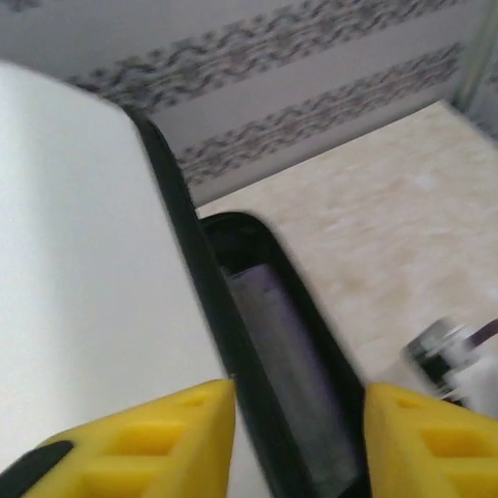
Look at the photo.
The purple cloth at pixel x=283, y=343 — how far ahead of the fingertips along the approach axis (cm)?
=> Roughly 24.7 centimetres.
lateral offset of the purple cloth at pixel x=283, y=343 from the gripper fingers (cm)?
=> Left 1.6 centimetres.
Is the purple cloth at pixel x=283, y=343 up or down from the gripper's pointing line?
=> Down.
